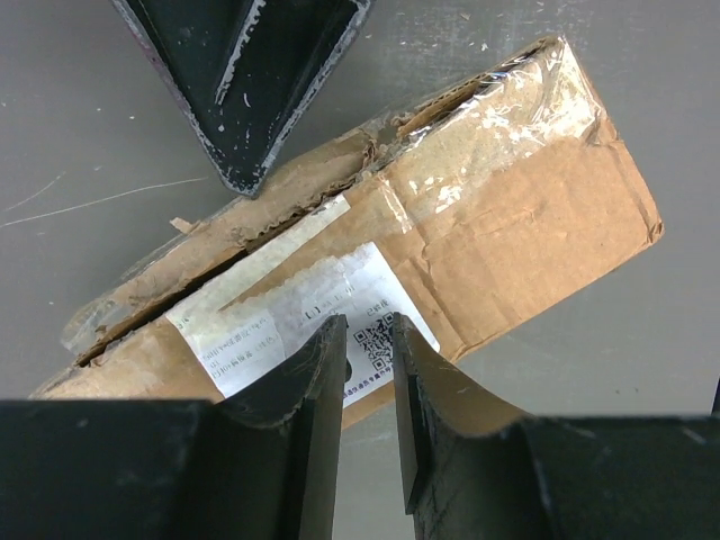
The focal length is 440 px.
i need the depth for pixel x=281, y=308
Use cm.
Depth: 14.8 cm.
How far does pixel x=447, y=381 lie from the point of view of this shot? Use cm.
It's 8.8 cm away.
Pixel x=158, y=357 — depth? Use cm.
Looks like 15.3 cm.
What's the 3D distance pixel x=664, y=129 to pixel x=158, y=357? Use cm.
Around 23.5 cm, point to point.
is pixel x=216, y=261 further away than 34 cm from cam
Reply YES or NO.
NO
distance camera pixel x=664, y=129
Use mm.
Approximately 200 mm.
